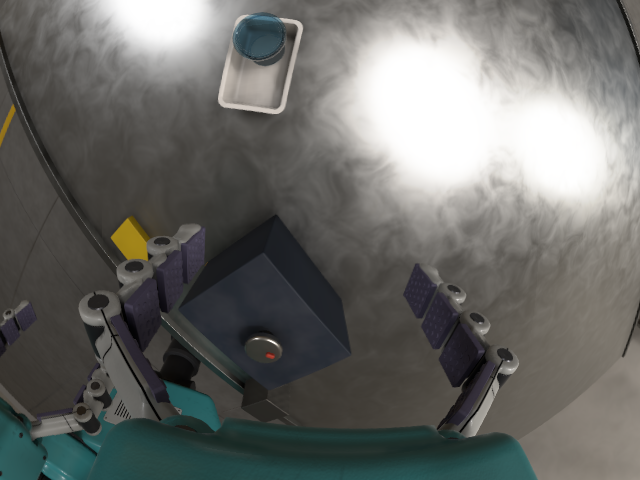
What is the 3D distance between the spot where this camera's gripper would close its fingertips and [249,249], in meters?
0.18

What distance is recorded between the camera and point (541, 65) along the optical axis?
30.3 cm

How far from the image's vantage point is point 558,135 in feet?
1.15

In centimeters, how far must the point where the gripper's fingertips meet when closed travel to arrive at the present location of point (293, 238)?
25.4

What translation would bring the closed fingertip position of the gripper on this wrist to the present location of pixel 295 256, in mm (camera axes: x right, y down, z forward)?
(-27, 9, 212)

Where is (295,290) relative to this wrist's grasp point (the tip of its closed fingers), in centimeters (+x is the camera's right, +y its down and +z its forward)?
(-2.1, 4.2, 14.6)

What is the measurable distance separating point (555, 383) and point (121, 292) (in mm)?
1249

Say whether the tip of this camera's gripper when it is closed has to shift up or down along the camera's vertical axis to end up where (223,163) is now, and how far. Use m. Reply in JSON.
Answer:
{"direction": "up", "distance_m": 0.119}

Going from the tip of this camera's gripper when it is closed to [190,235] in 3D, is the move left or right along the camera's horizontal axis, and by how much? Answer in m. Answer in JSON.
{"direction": "left", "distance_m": 0.057}

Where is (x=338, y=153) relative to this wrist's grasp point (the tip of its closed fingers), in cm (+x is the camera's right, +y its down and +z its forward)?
(3.0, -13.0, 21.5)

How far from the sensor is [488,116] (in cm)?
34.4

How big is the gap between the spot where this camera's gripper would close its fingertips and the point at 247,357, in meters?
0.25

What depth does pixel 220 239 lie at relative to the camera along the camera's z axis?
1.331 ft

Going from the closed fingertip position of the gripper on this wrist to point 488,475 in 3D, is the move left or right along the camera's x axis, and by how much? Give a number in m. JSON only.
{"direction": "right", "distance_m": 0.035}

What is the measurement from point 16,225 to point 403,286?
2569mm

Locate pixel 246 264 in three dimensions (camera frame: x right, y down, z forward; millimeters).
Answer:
(-76, 25, 279)

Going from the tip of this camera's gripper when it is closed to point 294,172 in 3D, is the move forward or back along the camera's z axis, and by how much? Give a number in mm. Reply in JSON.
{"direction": "forward", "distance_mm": 223}

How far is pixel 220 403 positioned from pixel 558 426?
12.342ft

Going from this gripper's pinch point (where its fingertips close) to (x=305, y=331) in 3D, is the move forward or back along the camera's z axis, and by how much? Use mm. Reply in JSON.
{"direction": "forward", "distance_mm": 167}

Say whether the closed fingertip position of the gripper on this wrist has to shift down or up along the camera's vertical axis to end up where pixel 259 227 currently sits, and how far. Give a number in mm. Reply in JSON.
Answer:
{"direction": "up", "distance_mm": 30}
